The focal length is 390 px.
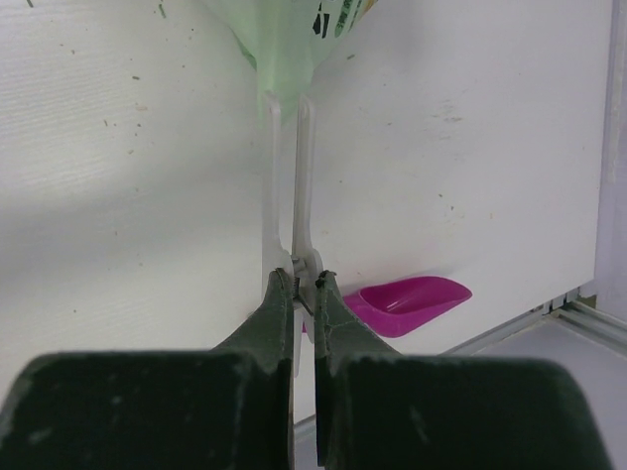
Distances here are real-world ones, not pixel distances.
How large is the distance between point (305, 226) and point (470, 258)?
35.3 cm

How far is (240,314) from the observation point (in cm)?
36.3

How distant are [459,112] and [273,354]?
15.39 inches

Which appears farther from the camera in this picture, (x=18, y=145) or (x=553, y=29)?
(x=553, y=29)

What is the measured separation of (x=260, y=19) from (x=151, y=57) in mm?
181

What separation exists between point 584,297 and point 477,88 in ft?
1.289

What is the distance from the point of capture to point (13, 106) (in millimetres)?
260

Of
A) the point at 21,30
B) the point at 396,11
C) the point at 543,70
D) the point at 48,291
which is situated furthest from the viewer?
the point at 543,70

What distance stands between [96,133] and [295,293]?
0.791 ft

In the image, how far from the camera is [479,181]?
0.432m

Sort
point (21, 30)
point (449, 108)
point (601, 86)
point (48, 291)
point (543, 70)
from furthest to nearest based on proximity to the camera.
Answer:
point (601, 86) > point (543, 70) > point (449, 108) > point (48, 291) > point (21, 30)

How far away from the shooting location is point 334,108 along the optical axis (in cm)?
34.6

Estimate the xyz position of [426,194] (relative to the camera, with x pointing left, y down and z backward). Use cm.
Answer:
(-11.9, -4.2, -40.8)

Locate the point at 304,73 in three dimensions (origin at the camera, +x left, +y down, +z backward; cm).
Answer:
(0.4, -6.3, -15.1)

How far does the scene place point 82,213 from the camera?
29.2cm

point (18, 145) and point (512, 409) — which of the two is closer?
point (512, 409)

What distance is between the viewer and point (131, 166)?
296mm

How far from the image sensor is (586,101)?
0.462 m

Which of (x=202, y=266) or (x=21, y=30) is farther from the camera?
(x=202, y=266)

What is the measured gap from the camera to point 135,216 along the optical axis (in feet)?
1.006

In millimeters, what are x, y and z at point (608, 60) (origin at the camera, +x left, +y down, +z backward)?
(-350, -207, -457)

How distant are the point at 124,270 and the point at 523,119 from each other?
43.7cm

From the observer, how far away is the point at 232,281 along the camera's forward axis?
0.352m
